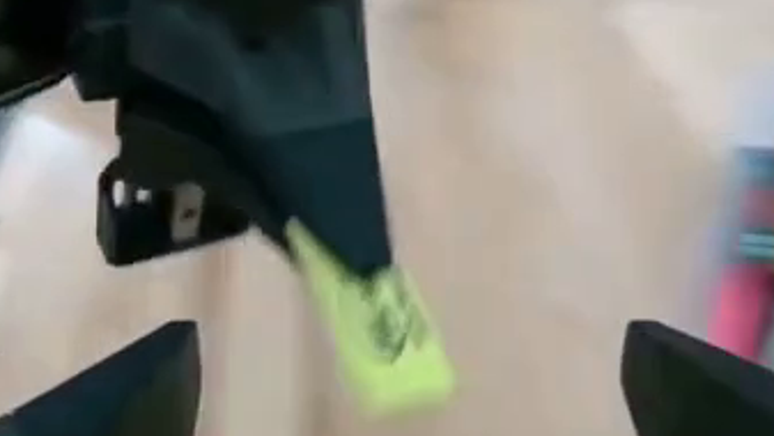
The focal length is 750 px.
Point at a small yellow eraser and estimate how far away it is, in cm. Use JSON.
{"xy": [389, 345], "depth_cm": 14.7}
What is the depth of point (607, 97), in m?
0.384
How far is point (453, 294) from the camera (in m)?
0.321
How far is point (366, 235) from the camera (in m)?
0.156
